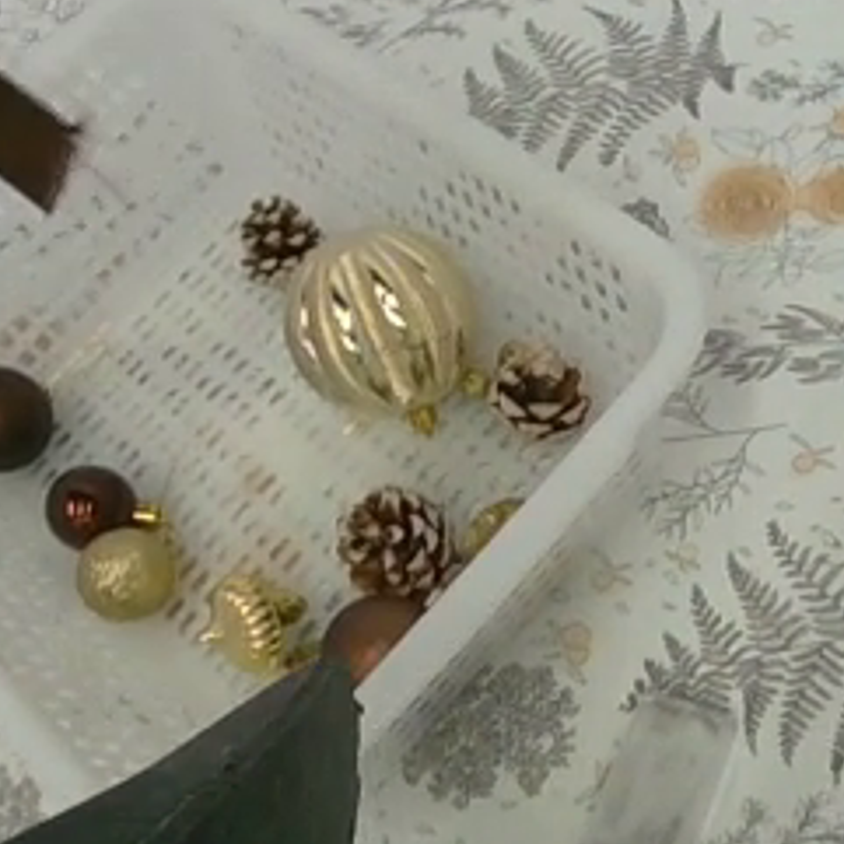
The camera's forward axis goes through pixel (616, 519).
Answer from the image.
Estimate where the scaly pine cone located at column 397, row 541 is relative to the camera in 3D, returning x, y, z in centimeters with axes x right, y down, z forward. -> (-8.1, 0.8, 50.8)
